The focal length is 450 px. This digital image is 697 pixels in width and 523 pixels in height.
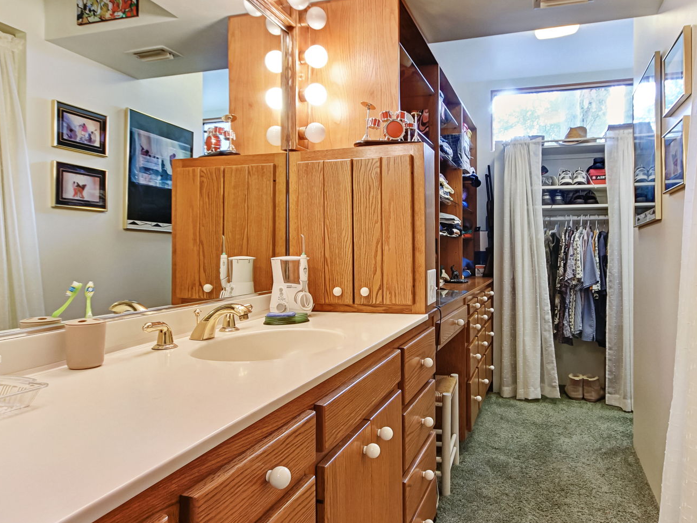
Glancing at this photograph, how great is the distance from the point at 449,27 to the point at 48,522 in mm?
2477

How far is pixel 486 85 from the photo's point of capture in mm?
4006

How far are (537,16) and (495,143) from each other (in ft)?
6.42

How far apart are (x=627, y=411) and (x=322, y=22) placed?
3229 millimetres

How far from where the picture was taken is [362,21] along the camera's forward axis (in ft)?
6.61

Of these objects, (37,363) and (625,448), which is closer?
(37,363)

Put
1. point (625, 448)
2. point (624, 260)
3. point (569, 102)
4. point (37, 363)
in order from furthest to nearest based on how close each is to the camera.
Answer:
point (569, 102) → point (624, 260) → point (625, 448) → point (37, 363)

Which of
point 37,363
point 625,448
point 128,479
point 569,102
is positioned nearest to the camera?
point 128,479

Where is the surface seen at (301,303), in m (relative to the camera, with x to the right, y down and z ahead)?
(-0.17, 0.16, 1.83)

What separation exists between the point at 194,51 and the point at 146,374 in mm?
1125

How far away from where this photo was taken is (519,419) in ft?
9.95

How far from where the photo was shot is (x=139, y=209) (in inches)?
53.3

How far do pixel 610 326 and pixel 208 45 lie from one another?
326 centimetres

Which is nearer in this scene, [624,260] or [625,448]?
[625,448]

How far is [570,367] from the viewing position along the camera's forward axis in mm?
3618

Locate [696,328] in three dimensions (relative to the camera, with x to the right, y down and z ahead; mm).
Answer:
(1074, 207, 1272)

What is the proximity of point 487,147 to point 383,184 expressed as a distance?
8.33ft

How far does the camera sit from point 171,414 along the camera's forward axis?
29.1 inches

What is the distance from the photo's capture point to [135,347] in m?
1.31

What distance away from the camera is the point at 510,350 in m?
3.52

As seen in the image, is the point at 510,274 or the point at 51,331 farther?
the point at 510,274

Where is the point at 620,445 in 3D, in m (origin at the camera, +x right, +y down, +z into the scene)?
(1.62, 1.09, 2.53)

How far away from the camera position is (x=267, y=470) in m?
0.78
